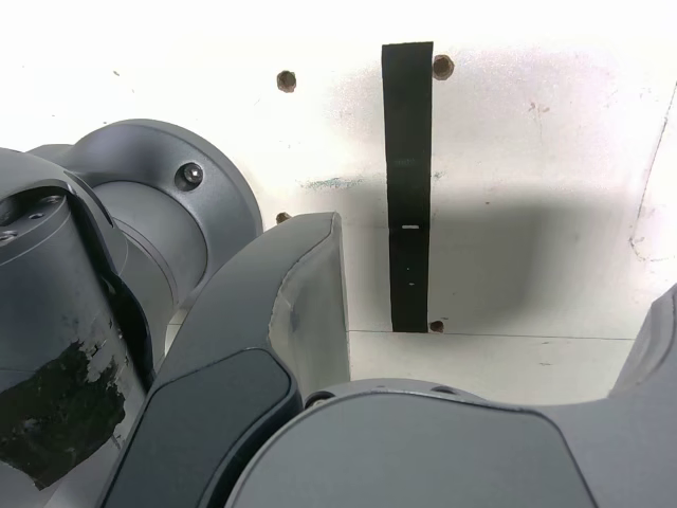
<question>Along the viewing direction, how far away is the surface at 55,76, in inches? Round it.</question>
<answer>About 7 in</answer>
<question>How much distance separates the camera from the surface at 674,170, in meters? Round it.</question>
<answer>About 0.17 m</answer>
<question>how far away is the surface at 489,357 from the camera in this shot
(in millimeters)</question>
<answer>About 240 mm</answer>
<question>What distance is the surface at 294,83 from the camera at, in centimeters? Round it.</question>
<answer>About 17 cm</answer>
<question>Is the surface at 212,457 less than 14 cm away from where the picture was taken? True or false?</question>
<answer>True</answer>
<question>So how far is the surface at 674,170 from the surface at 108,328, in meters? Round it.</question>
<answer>About 0.23 m</answer>
